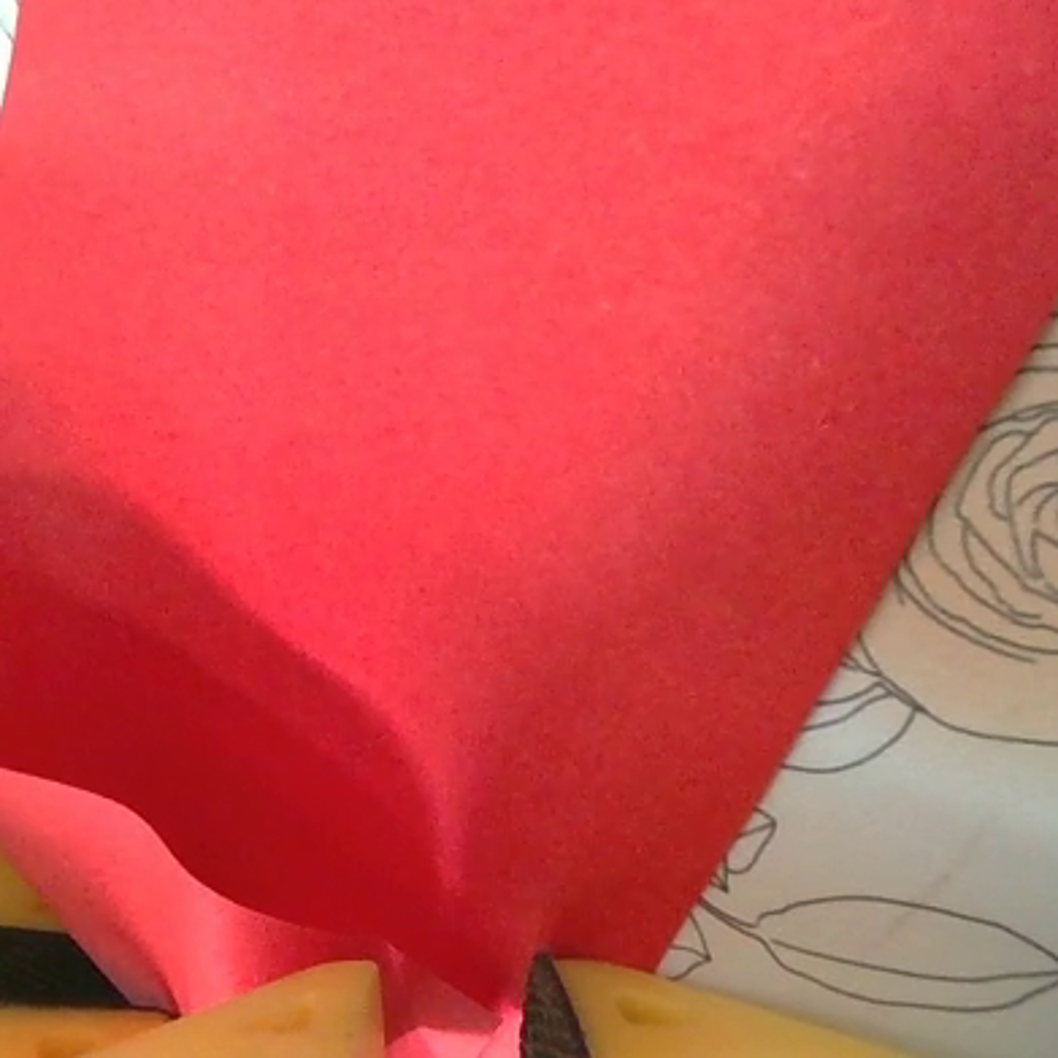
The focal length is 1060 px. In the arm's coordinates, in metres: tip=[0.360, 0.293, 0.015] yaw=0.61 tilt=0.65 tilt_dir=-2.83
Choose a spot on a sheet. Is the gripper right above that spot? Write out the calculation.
Sheet: at (531, 361)
Going straight down, the gripper lands at: (470, 1005)
Offset right in the picture ≈ 0.005 m
Offset up in the picture ≈ 0.055 m
Picture right, in the arm's axes = (cos(yaw), sin(yaw)) = (cos(0.61), sin(0.61)) = (0.820, 0.573)
Picture up, in the arm's axes = (-sin(yaw), cos(yaw)) = (-0.573, 0.820)
Move = offset right × picture right + offset up × picture up = 0.005 × (0.820, 0.573) + 0.055 × (-0.573, 0.820) = (-0.027, 0.048) m
Target = tip + move = (0.360, 0.293) + (-0.027, 0.048) = (0.333, 0.341) m
Distance to move = √((-0.027)² + 0.048²) = 0.055 m
Lined up (within 0.02 m)? 0.055 ≥ 0.02, so no
